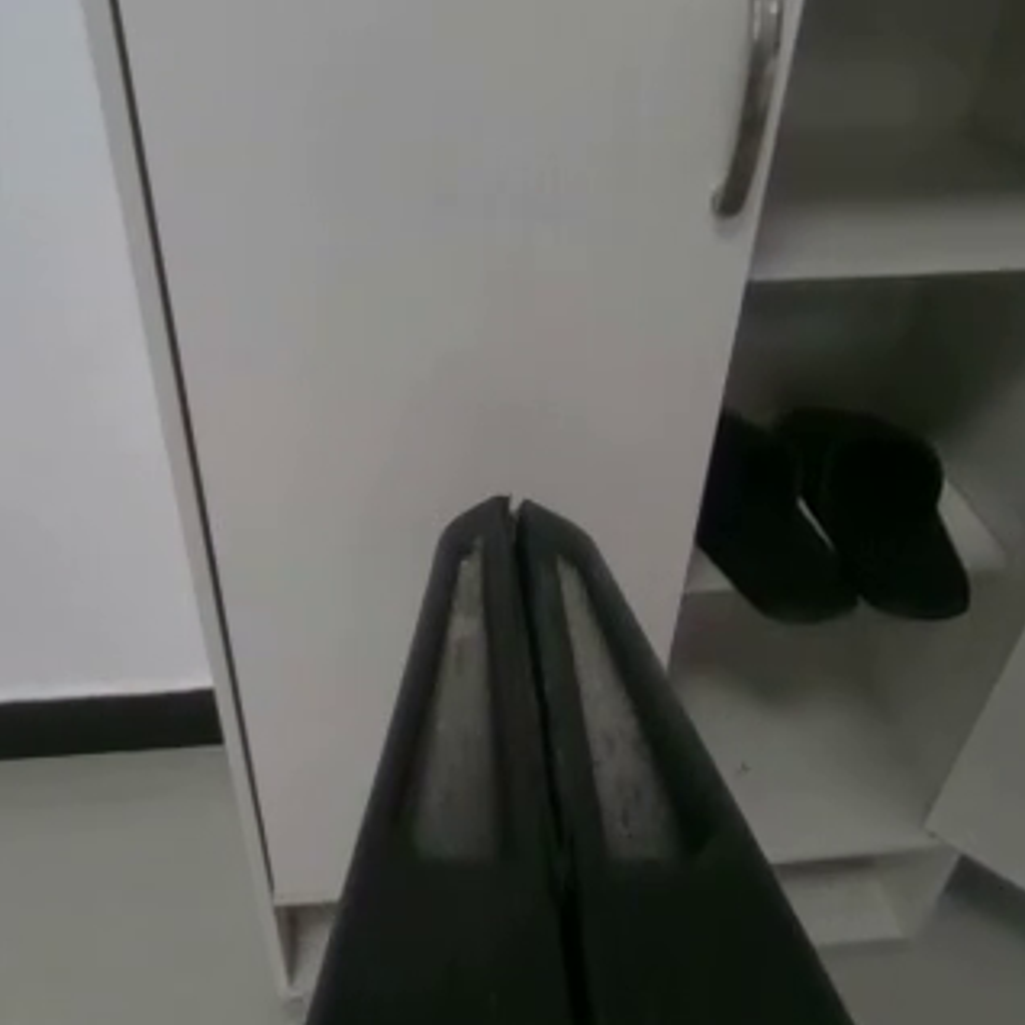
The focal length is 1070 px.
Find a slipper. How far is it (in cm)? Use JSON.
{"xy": [865, 465], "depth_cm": 62.9}
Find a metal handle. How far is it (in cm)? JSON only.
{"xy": [759, 130], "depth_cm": 36.0}
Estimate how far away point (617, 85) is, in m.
0.349
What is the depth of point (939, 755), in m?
0.679
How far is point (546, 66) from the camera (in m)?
0.343
